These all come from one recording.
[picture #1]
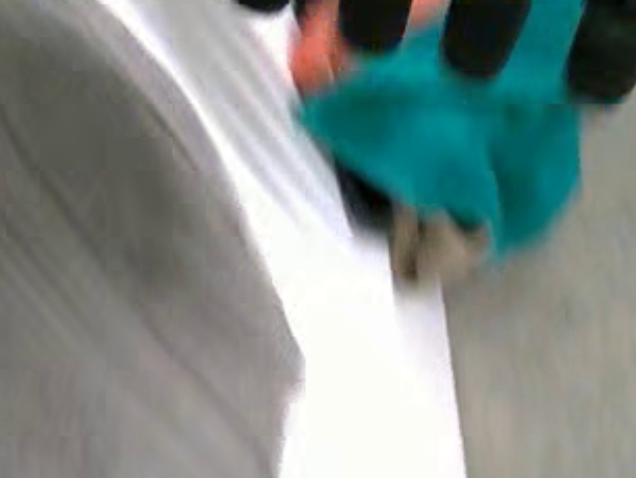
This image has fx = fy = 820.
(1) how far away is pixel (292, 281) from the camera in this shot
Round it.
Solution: Its depth is about 38 cm.
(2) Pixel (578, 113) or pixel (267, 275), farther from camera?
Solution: It's pixel (578, 113).
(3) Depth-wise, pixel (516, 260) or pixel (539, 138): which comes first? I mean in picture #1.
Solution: Pixel (539, 138), it seems.
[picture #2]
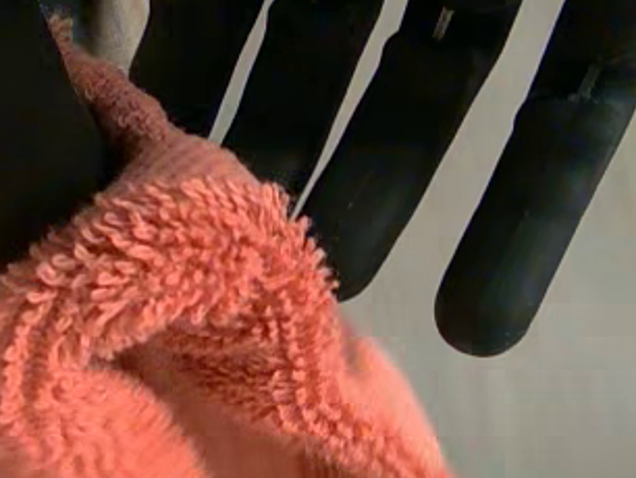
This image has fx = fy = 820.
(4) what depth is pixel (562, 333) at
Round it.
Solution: Looks like 64 cm.
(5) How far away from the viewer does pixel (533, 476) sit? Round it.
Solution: The camera is 58 cm from pixel (533, 476).
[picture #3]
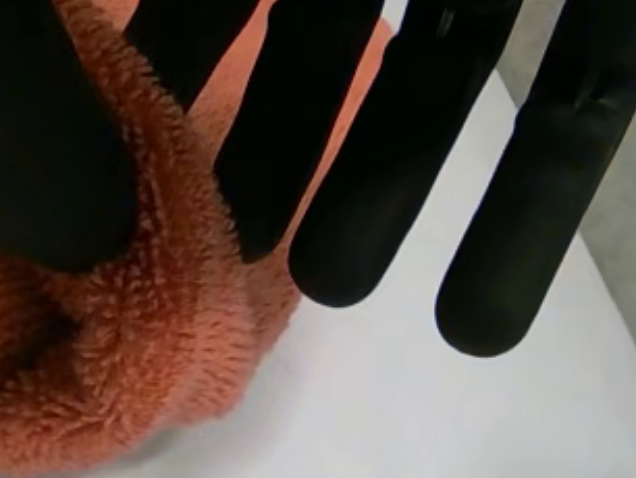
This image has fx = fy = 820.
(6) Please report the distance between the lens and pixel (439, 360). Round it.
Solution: Close to 31 cm.
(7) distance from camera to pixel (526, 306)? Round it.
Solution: The depth is 12 cm.
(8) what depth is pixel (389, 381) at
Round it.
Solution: I'd say 27 cm.
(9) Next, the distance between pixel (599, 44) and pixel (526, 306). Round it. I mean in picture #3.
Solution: Roughly 4 cm in a straight line.
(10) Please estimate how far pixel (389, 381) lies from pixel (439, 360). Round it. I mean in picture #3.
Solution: Estimated: 5 cm.
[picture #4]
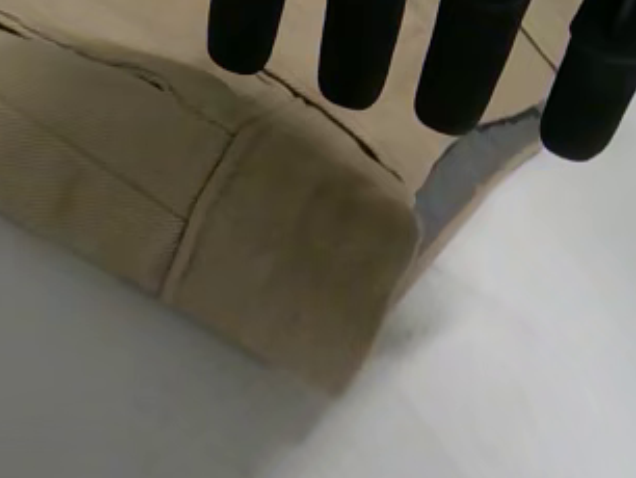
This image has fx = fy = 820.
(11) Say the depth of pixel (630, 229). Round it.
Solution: Looks like 36 cm.
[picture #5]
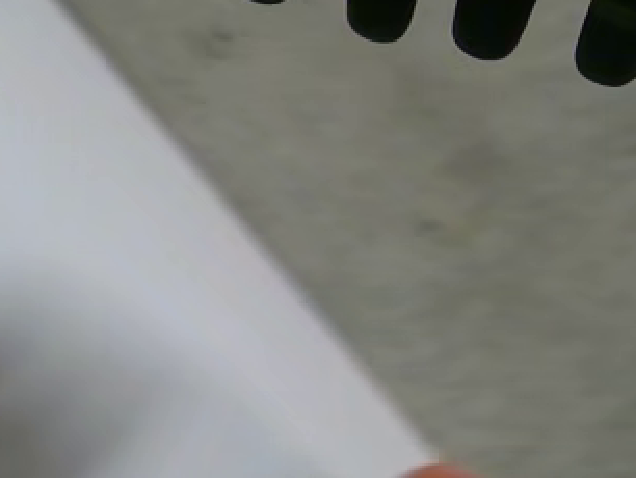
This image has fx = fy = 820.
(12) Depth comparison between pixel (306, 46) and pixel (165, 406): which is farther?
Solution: Pixel (306, 46) is further away.
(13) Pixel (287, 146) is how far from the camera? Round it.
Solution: Its depth is about 61 cm.
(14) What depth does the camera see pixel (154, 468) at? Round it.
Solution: Estimated at 33 cm.
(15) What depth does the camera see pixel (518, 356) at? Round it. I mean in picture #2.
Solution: It's roughly 63 cm from the lens.
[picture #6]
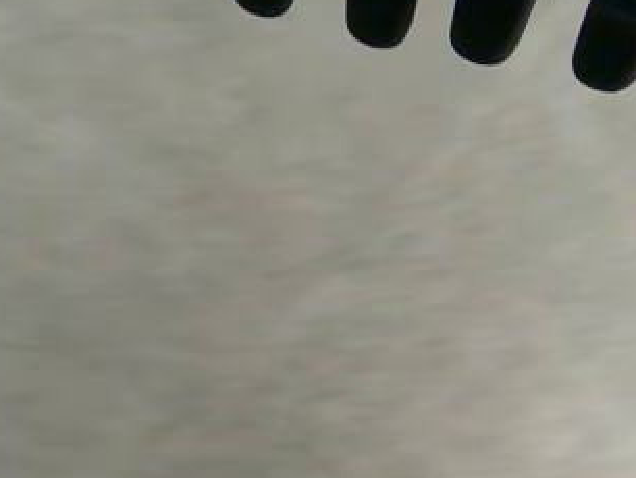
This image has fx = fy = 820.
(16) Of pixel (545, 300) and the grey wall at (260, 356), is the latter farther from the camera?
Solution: No.
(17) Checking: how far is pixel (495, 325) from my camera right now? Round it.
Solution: Somewhere near 99 cm.
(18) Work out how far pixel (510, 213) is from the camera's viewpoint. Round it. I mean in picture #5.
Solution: That's 60 cm.
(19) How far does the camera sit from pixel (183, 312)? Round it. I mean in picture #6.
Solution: Estimated at 78 cm.
